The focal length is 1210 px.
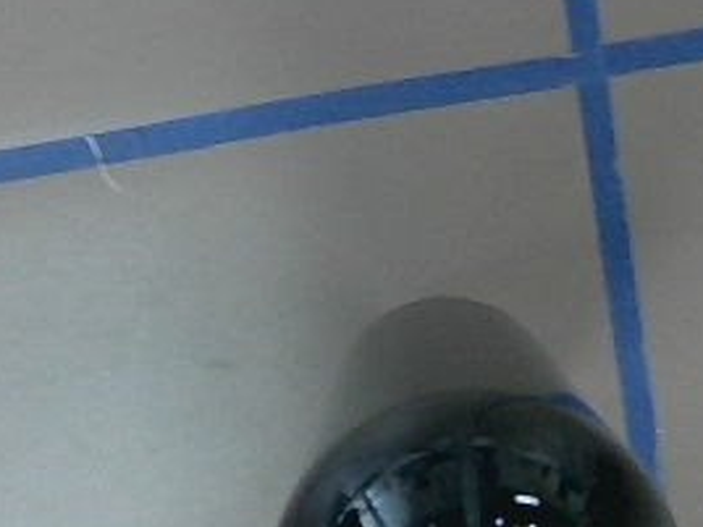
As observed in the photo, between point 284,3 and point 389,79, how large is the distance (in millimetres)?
39

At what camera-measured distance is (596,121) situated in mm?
378

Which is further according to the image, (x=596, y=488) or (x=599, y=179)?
(x=599, y=179)

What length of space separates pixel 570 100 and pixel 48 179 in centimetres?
16.4

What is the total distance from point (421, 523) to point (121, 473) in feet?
0.724

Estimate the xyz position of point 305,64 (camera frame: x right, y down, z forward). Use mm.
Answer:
(-14, -61, 380)

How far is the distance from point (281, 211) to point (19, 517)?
0.131 meters

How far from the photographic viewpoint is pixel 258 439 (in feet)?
1.279

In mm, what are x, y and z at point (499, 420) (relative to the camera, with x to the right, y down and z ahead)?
(25, 27, 206)

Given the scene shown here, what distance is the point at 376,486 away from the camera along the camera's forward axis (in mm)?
198

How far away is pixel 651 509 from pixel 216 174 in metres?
0.215

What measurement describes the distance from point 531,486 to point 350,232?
0.197 m

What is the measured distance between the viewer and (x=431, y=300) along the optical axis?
38.0 cm

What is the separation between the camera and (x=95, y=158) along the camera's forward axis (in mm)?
385

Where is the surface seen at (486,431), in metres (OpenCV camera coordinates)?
(0.023, 0.028, 0.203)

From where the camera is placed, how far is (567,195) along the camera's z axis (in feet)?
1.247

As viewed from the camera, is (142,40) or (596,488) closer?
(596,488)

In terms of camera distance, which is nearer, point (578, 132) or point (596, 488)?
point (596, 488)

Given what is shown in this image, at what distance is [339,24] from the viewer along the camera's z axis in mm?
379

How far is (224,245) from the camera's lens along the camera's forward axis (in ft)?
1.265

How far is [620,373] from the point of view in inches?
15.08
